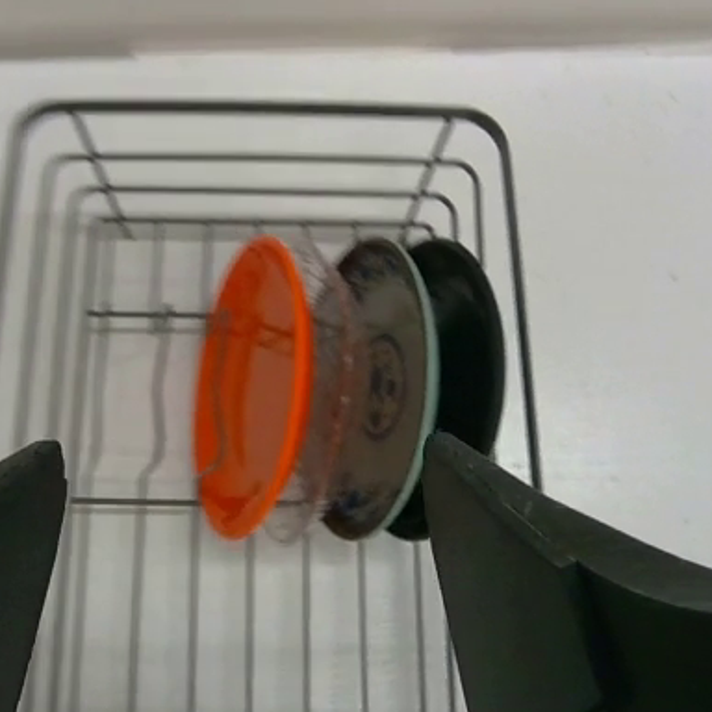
Work out how far the orange plate seen at (x=258, y=347) is from the camera's viewpoint. No need to be exact. The orange plate seen at (x=258, y=347) sits about 38 centimetres away.
Do I correct left or right to get aligned with the dish rack seen at (x=204, y=666)? Left!
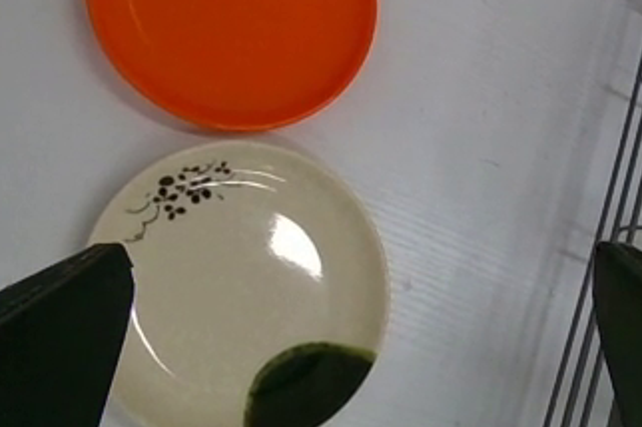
Work out how far the cream plate seen at (x=258, y=258) is from the camera's viewpoint. No need to be exact. The cream plate seen at (x=258, y=258) sits about 40 centimetres away.
Do I correct left or right to get aligned with the cream plate seen at (x=258, y=258)? Left!
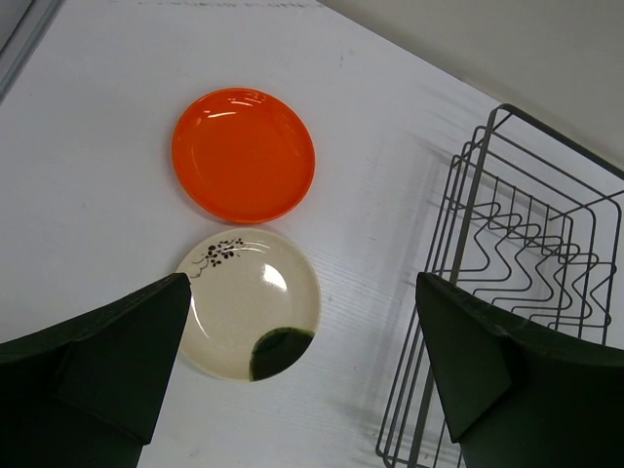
Work out how far the cream plate seen at (x=254, y=314) is from the camera's viewpoint. No need to be exact. The cream plate seen at (x=254, y=314) sits about 39 centimetres away.
Do I correct left or right to get aligned with the cream plate seen at (x=254, y=314)? Left!
